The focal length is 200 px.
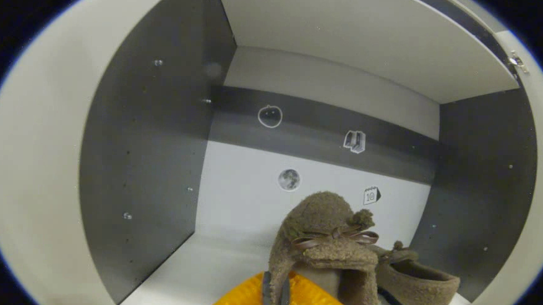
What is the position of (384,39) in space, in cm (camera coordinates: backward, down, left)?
(-24.2, -22.7, -19.0)

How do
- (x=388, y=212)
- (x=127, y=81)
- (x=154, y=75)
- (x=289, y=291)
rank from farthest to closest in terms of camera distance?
(x=388, y=212)
(x=154, y=75)
(x=127, y=81)
(x=289, y=291)

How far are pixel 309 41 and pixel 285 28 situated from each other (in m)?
0.057

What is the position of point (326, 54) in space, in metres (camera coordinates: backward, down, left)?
(-0.353, -0.235, -0.113)

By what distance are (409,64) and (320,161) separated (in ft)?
0.962

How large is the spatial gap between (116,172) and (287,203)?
28.3 centimetres

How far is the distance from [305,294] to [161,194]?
205 mm

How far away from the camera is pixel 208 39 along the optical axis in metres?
0.229

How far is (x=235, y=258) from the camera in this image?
0.945 feet

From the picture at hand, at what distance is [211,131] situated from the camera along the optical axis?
0.354 meters

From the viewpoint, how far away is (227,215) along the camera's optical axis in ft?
1.144

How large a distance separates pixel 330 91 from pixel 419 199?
0.322 meters

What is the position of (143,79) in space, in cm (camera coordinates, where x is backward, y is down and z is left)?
(-13.7, -7.6, 11.1)

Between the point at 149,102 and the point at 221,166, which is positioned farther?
the point at 221,166

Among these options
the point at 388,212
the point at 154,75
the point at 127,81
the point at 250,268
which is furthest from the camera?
the point at 388,212

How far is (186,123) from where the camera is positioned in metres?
0.252

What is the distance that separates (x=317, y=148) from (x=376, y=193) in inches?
6.18

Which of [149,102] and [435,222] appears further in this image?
[435,222]

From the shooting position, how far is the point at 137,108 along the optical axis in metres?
0.142

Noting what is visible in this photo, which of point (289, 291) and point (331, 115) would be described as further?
point (331, 115)

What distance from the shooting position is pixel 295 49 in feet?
1.168

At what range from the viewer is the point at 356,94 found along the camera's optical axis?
35.1 cm

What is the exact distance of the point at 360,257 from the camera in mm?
111
